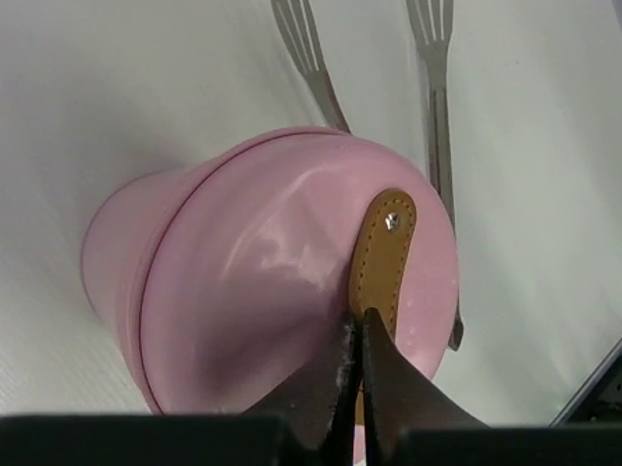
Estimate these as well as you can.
Can you tell how far the surface at (x=295, y=394) is from the camera in mm? Just the number.

87

how far is the surface at (x=323, y=301) from the surface at (x=295, y=394) in real life
(in mm) Just the number.

61

Estimate the distance between the camera and the surface at (x=497, y=103). (in mm) Just the number.

424

If you stretched a string from the surface at (x=340, y=57) straight to the surface at (x=246, y=81), how long would it be in mm? Just the number.

67

Distance from camera to the surface at (x=323, y=301): does it exceed 82 mm? Return a boolean.

True

